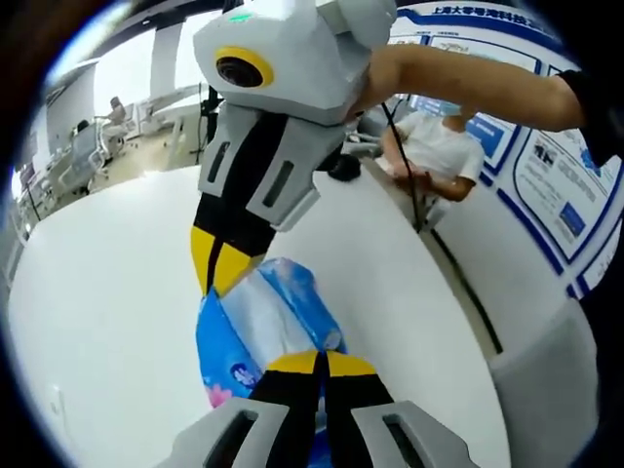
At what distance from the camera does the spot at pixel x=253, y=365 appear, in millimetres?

110 millimetres

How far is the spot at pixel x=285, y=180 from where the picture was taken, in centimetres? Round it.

11 centimetres

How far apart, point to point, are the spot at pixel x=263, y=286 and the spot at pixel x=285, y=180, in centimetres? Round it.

7 centimetres

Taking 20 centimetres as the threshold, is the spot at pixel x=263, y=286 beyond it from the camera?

No

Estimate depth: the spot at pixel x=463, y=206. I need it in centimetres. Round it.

131 centimetres

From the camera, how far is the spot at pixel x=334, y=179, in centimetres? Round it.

38 centimetres

